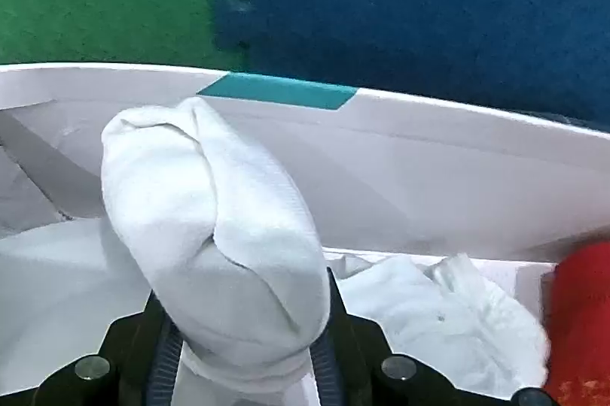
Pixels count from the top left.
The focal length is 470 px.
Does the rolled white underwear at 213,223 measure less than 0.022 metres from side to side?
Nope

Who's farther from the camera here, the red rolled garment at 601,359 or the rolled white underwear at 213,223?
red rolled garment

